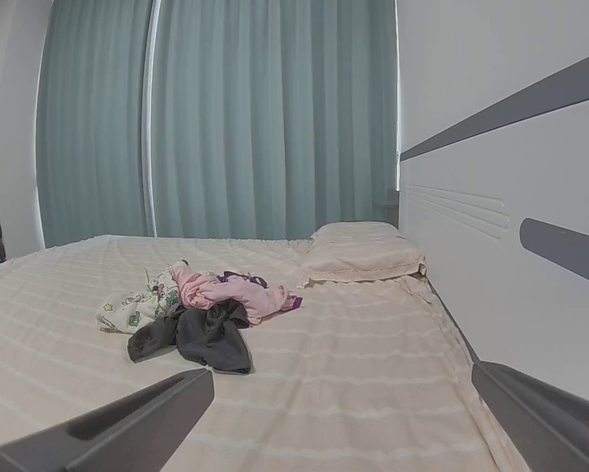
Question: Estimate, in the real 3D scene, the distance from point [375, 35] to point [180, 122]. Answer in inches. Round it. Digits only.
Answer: 58

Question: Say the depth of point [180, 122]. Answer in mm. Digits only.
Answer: 1938

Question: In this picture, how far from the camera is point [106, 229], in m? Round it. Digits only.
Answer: 2.29

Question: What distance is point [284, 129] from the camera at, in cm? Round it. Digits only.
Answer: 180

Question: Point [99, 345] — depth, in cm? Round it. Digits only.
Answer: 56

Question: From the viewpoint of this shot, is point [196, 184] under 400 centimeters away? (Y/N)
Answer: Y

